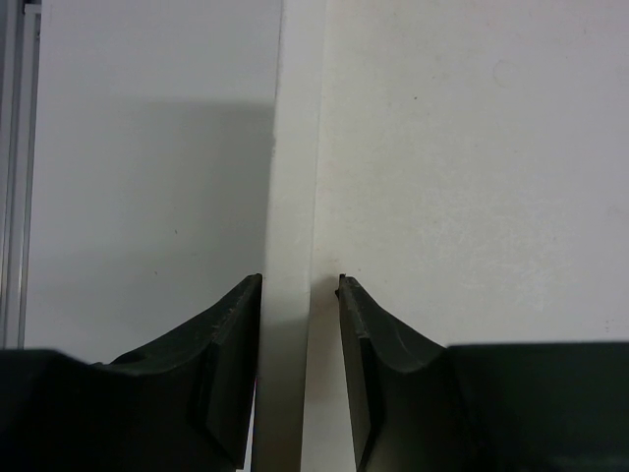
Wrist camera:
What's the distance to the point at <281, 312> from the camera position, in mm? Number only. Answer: 108
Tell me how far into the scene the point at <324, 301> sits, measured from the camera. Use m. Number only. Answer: 0.147
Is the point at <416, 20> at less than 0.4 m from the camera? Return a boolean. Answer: true
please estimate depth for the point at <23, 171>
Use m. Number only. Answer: 0.387
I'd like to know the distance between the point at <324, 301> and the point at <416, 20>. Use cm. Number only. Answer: 12.0
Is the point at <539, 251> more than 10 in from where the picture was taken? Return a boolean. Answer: false
